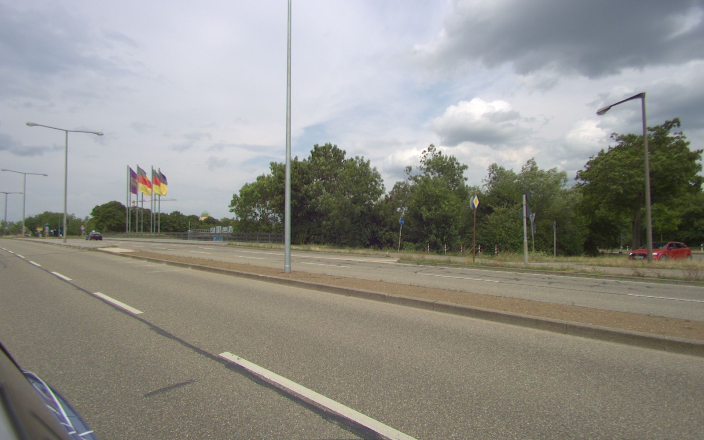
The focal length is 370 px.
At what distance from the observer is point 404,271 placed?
44.5 feet

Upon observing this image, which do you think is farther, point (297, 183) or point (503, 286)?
point (297, 183)

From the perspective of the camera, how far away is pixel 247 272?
10.4m

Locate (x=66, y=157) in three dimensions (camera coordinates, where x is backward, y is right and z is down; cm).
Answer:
(-3355, -2567, -542)

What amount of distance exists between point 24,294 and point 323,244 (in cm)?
2847

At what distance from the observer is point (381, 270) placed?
13.2m

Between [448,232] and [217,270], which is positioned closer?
[217,270]

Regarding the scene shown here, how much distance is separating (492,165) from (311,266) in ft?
92.8

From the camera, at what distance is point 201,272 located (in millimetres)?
12094

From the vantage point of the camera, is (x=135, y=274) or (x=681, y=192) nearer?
(x=135, y=274)

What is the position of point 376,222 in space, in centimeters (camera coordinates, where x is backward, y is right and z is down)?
(-3329, 271, 29)

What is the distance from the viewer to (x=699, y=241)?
229 feet

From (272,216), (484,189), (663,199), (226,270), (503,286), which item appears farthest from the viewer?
(272,216)

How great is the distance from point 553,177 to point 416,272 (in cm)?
2646

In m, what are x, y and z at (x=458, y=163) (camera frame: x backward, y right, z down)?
(-45.33, 13.90, -6.63)

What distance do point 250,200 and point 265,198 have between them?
1.89 metres

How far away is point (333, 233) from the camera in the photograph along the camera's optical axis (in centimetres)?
3408

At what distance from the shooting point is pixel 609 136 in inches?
1181

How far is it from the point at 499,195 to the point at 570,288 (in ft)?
84.3

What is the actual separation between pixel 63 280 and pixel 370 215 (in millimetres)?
25152

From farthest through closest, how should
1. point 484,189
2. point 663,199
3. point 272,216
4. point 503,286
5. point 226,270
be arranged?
1. point 272,216
2. point 484,189
3. point 663,199
4. point 226,270
5. point 503,286

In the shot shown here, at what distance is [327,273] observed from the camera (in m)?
11.8

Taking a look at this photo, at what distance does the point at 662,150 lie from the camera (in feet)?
84.5
